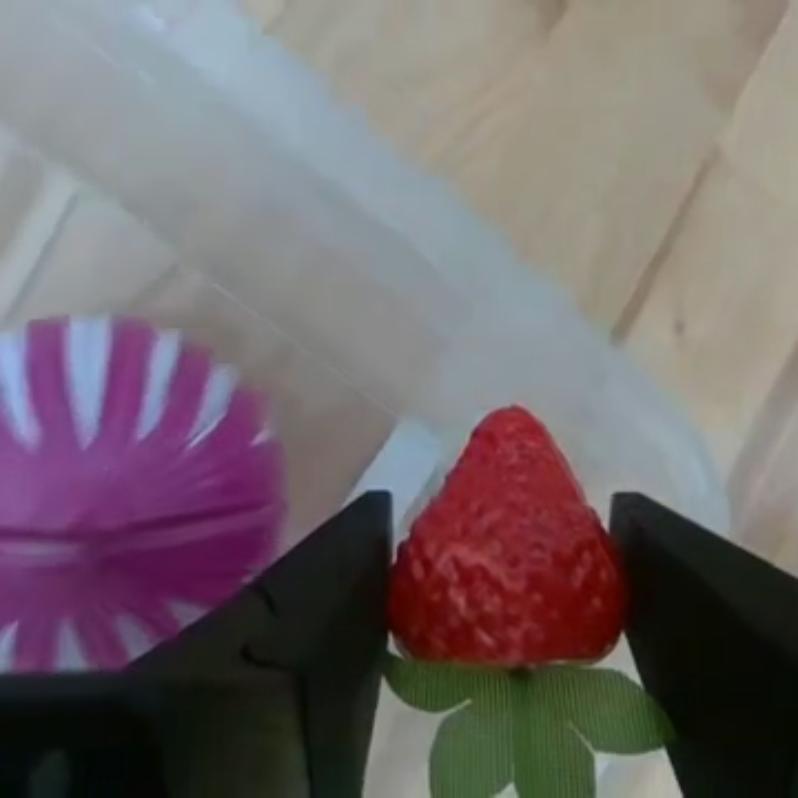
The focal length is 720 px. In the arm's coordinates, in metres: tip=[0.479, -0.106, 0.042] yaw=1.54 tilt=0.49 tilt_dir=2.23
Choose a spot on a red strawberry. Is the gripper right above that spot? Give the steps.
Red strawberry: at (506, 564)
Where the gripper would land: (511, 530)
Gap right in the picture ≈ -0.012 m
Gap up in the picture ≈ 0.001 m
Picture right, in the arm's axes = (cos(yaw), sin(yaw)) = (cos(1.54), sin(1.54)) = (0.031, 1.000)
Picture up, in the arm's axes = (-sin(yaw), cos(yaw)) = (-1.000, 0.031)
Move = gap right * picture right + gap up * picture up = -0.012 * (0.031, 1.000) + 0.001 * (-1.000, 0.031) = (-0.001, -0.012) m
Target = tip + move = (0.479, -0.106) + (-0.001, -0.012) = (0.478, -0.118) m
Length of the move = sqrt((-0.001)^2 + (-0.012)^2) = 0.012 m
Lined up (within 0.02 m)? 0.012 < 0.02, so yes
